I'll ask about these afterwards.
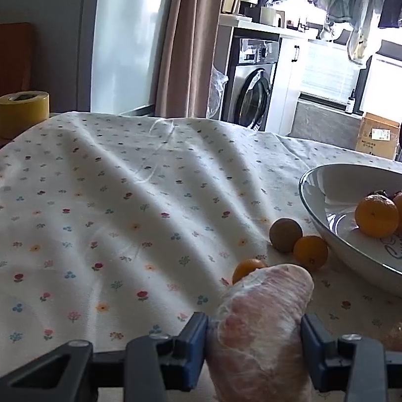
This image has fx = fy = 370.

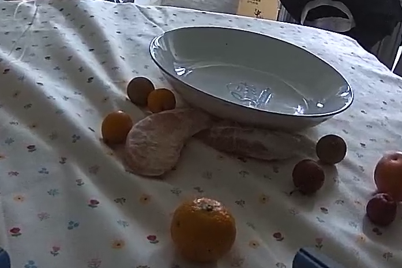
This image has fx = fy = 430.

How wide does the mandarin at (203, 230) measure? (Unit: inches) 1.5
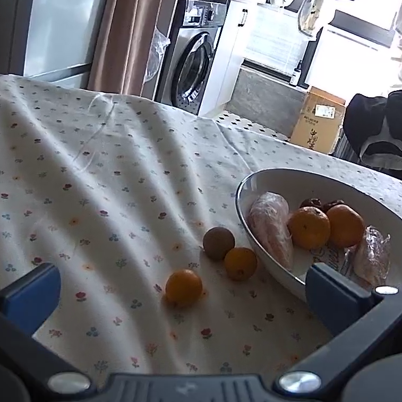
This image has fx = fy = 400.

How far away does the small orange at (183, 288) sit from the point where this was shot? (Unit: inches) 9.9
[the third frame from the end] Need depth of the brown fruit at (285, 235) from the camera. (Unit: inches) 10.9
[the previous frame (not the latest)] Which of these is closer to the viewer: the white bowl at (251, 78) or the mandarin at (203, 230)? mandarin
